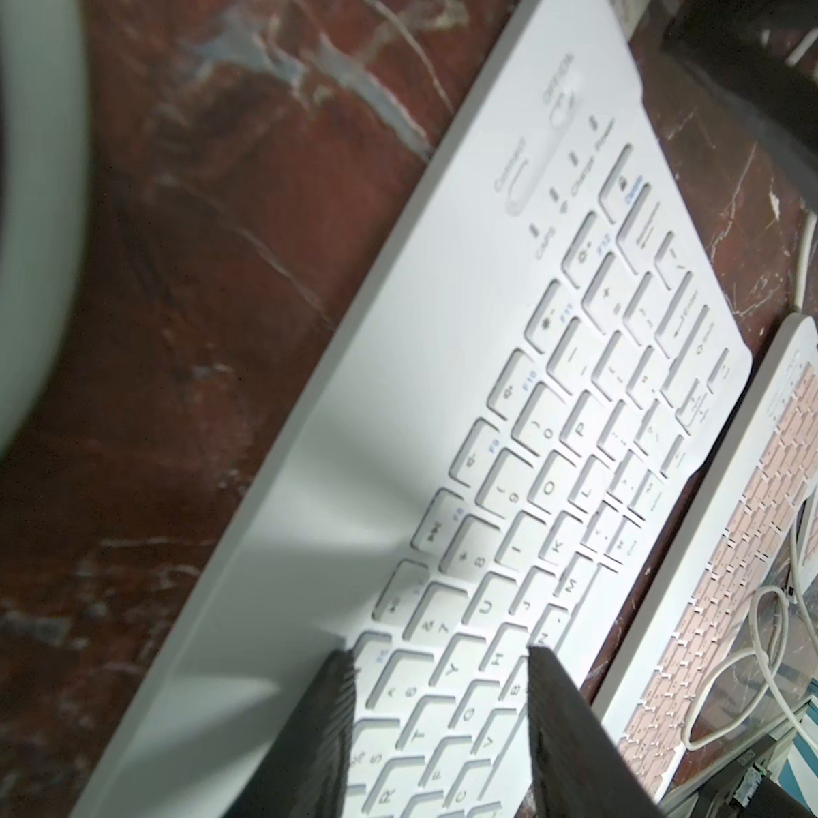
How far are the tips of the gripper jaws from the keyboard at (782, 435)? About 0.212 m
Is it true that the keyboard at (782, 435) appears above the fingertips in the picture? Yes
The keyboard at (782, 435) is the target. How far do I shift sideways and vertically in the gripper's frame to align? Right 0.166 m; down 0.023 m
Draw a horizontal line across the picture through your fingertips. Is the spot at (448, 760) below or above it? Below
